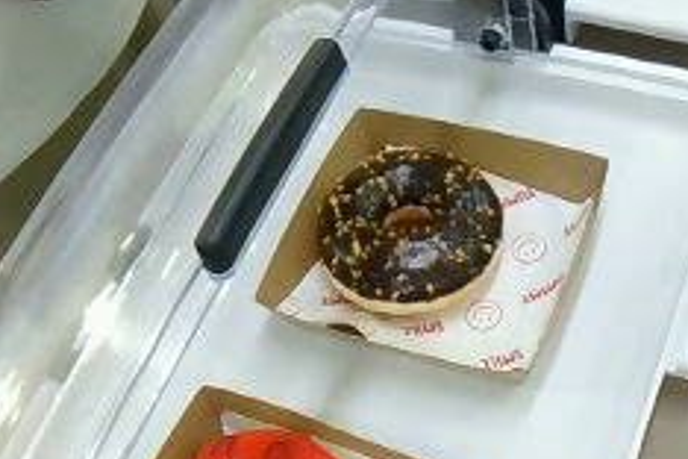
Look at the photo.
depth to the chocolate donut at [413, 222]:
525 millimeters.
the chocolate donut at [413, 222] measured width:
91 millimeters.
